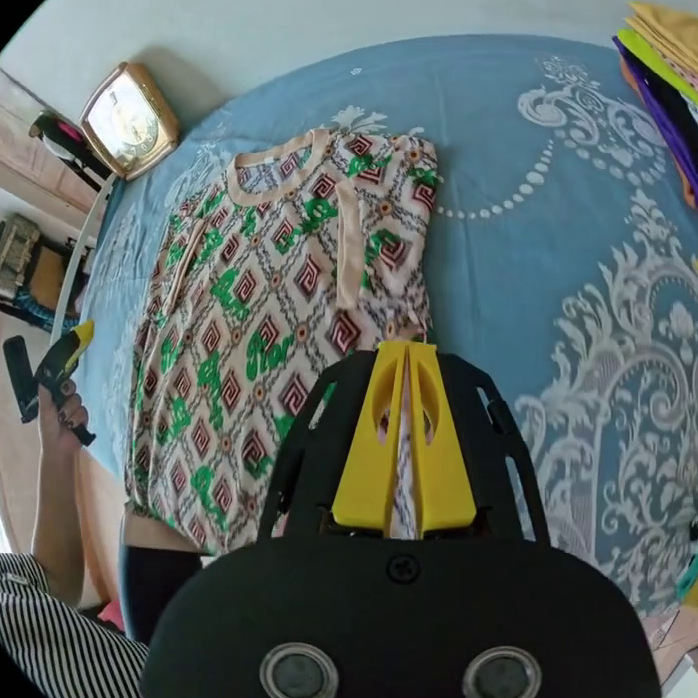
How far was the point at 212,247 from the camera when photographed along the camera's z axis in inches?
22.27

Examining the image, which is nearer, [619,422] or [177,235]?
[619,422]

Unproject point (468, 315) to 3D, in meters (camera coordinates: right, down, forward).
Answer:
(0.145, -0.042, 0.321)

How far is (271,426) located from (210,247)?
0.417 m

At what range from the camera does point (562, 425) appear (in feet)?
0.813

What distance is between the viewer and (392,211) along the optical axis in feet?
1.254

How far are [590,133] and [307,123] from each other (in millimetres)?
598

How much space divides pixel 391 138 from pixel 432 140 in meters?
0.075

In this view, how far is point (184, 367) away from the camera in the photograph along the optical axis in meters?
0.526

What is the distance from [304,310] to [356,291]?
0.091 m

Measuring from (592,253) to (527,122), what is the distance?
0.947ft

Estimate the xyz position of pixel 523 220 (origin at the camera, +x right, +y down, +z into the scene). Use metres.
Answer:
(0.232, -0.181, 0.310)

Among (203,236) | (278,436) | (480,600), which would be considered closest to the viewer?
(480,600)

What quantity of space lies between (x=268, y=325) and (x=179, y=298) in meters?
0.301

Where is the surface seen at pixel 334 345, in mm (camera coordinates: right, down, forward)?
(-20, -5, 388)

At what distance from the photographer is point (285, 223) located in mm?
481

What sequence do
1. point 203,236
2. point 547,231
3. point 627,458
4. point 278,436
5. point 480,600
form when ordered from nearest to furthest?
1. point 480,600
2. point 627,458
3. point 547,231
4. point 278,436
5. point 203,236

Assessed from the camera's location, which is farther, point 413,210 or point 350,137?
point 350,137

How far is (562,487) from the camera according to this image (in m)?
0.232

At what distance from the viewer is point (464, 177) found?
0.362 m

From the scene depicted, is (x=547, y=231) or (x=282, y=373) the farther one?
(x=282, y=373)

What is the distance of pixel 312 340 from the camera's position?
404 millimetres

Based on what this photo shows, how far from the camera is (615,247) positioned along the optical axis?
24.5 centimetres
